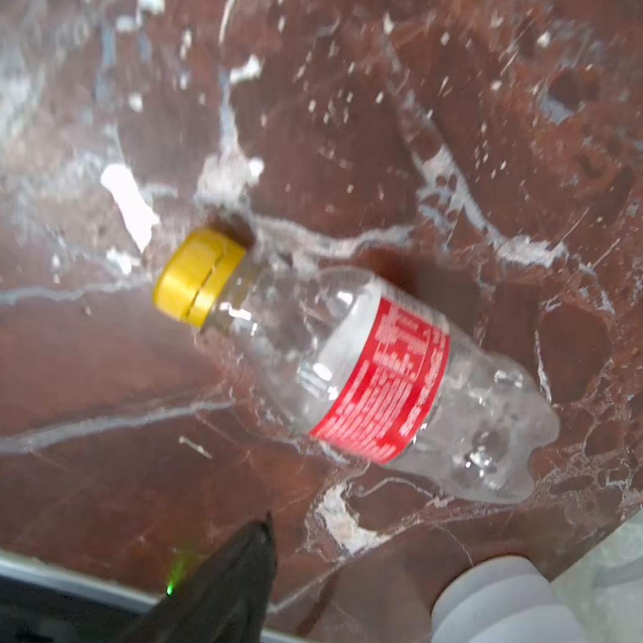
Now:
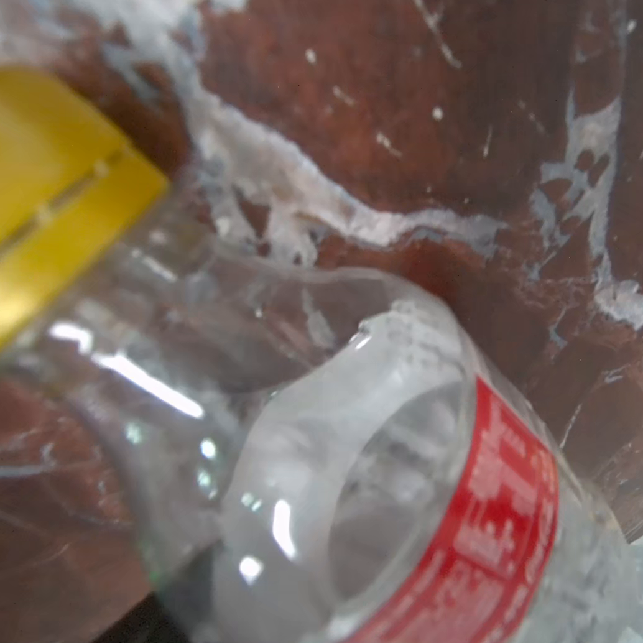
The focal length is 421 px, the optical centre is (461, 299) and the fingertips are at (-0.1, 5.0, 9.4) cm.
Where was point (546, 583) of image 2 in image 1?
[444, 388]
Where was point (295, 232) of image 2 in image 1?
[305, 260]
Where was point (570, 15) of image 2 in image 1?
[394, 124]
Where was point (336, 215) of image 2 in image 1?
[321, 248]
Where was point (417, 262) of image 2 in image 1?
[371, 260]
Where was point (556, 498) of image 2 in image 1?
[445, 351]
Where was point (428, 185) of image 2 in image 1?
[359, 221]
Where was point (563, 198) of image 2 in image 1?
[439, 203]
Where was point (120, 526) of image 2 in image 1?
[269, 439]
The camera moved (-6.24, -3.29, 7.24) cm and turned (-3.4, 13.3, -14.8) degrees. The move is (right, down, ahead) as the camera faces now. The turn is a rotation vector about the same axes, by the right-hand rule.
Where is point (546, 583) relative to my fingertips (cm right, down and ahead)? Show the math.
Same point in image 1: (444, 388)
Lens distortion: small
With the camera's turn undone = (444, 388) rotated by (3.4, -13.3, 14.8) degrees = (325, 345)
Disparity in y = 345 - 583 = -238 px
Pixels from centre = 345 - 299 = 46 px
Depth = (focal length * move down - pixels from centre * move ahead) / disparity = (421 * (-3.29) - 46 * 7.24) / (-238) = (-1385.09 - 333.04) / (-238) = -1718.13 / (-238) = 7.2 cm
Right of the camera: about 1.5 cm
Down from the camera: about 4.6 cm
Offset = (right, down, depth) - fingertips = (1.5, 4.6, 7.2) - (-0.1, 5.0, 9.4) = (1.6, -0.4, -2.2) cm
Would the fingertips close on that exact spot? maybe
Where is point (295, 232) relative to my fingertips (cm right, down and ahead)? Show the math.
Same point in image 1: (305, 260)
Lens distortion: small
With the camera's turn undone = (305, 260) rotated by (3.4, -13.3, 14.8) degrees = (201, 171)
Disparity in x = 201 - 295 = -94 px
Pixels from centre = 201 - 461 = -260 px
Depth = (focal length * move right - pixels from centre * move ahead) / disparity = (421 * (-6.24) - (-260) * 7.24) / (-94) = (-2627.04 - (-1882.4)) / (-94) = -744.64 / (-94) = 7.9 cm
Right of the camera = (x - centre x) * depth / focal length = (295 - 461) * 7.9 / 421 = -3.1 cm
Down from the camera = (y - centre y) * depth / focal length = (232 - 299) * 7.9 / 421 = -1.3 cm
Offset = (right, down, depth) - fingertips = (-3.1, -1.3, 7.9) - (-0.1, 5.0, 9.4) = (-3.0, -6.3, -1.5) cm
Would the fingertips close on that exact spot? no
